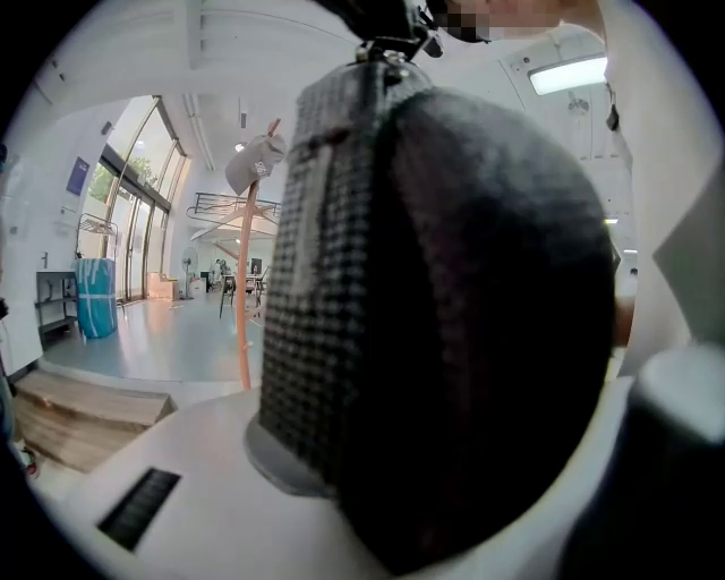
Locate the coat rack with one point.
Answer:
(242, 295)

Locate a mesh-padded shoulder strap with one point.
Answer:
[374,295]

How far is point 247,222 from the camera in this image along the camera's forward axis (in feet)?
1.677

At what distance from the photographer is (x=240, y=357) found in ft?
1.691

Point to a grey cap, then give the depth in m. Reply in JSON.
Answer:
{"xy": [255, 162], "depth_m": 0.408}
